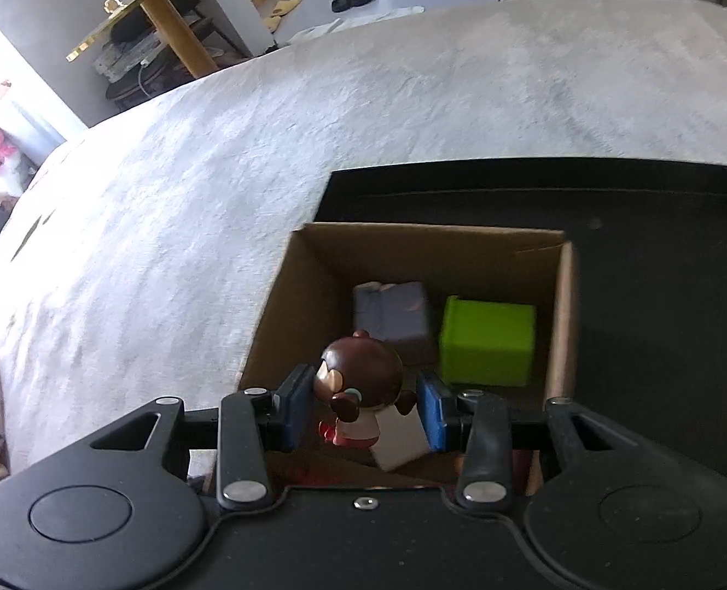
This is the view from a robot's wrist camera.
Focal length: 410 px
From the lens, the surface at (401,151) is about 14.5 inches away.
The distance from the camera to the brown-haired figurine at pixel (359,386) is 4.7 inches.
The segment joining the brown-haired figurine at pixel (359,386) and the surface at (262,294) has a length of 9.0 inches.
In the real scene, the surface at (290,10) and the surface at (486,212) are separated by 90.2 inches, point to point.
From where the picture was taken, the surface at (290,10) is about 74.1 inches away.
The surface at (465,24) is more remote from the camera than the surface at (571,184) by 7.3 inches.
